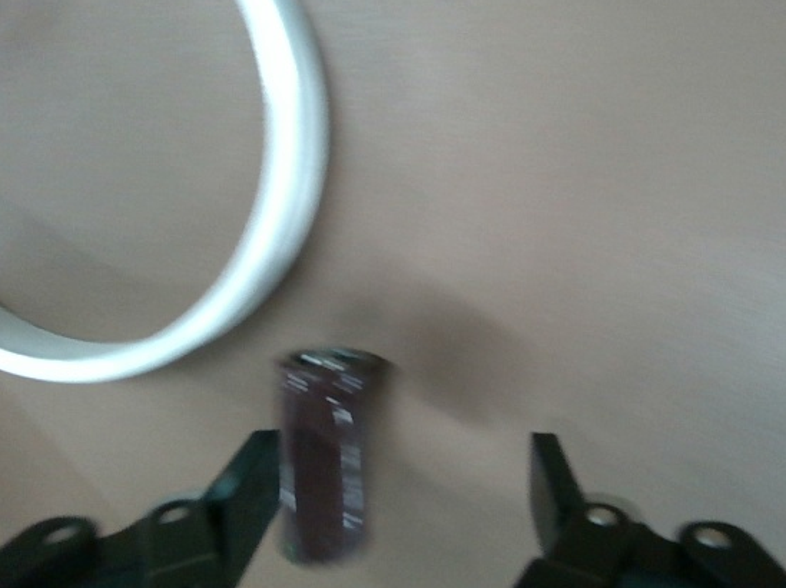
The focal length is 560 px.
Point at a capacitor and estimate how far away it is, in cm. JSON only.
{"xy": [324, 465], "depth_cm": 16.7}
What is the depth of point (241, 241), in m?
0.185
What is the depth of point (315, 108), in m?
0.168
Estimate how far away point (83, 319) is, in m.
0.196
